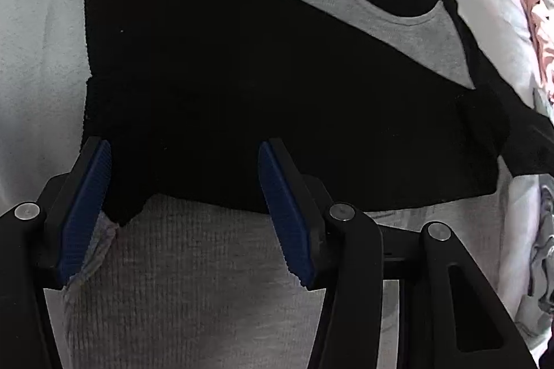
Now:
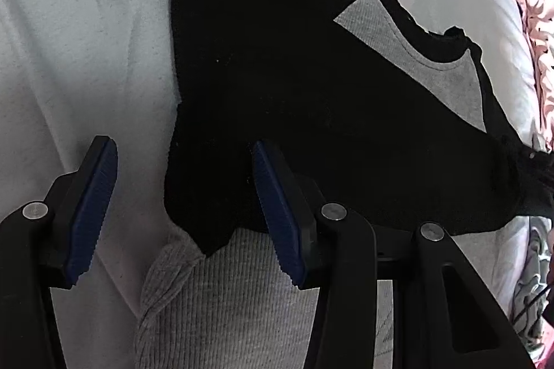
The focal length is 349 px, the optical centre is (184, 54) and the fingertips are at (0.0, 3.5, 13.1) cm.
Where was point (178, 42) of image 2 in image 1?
[89, 20]
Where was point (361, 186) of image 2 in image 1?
[314, 153]
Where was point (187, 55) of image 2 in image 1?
[97, 31]
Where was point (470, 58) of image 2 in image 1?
[443, 10]
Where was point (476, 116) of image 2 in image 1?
[459, 71]
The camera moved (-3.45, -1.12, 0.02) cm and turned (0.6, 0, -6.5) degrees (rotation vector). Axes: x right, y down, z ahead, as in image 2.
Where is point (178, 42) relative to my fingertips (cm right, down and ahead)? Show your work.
In image 1: (89, 20)
Lens distortion: small
Without the rotation = (89, 20) rotated by (-0.6, 0, 6.5) degrees = (93, 13)
Disparity in x = 93 - 178 = -85 px
Pixels from centre = 93 - 184 = -91 px
Depth = (focal length * move right - pixels from centre * move ahead) / disparity = (349 * (-3.45) - (-91) * 0.02) / (-85) = (-1204.05 - (-1.82)) / (-85) = -1202.23 / (-85) = 14.1 cm
Right of the camera = (x - centre x) * depth / focal length = (178 - 184) * 14.1 / 349 = -0.2 cm
Down from the camera = (y - centre y) * depth / focal length = (42 - 54) * 14.1 / 349 = -0.5 cm
From the fingertips = (right, down, depth) - fingertips = (-0.2, -0.5, 14.1) - (0.0, 3.5, 13.1) = (-0.2, -4.0, 1.0) cm
Between the fingers? no
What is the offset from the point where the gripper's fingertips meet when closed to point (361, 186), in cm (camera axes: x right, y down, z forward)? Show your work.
In image 1: (314, 153)
Lens distortion: too large to triangulate
Depth by eye ~ 14.9 cm
Right of the camera ~ 8.9 cm
Down from the camera ~ 6.6 cm
From the fingertips = (right, down, depth) - fingertips = (8.9, 6.6, 14.9) - (0.0, 3.5, 13.1) = (8.9, 3.1, 1.8) cm
Between the fingers? no
